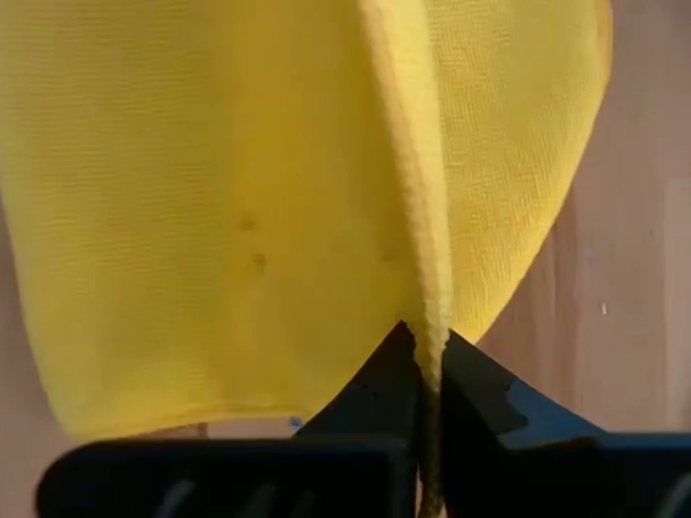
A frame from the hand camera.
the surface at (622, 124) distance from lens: 16 centimetres
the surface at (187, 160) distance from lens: 16 centimetres
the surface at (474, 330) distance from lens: 16 centimetres
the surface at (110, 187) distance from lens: 16 centimetres
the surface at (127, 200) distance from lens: 16 centimetres
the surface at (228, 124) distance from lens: 16 centimetres
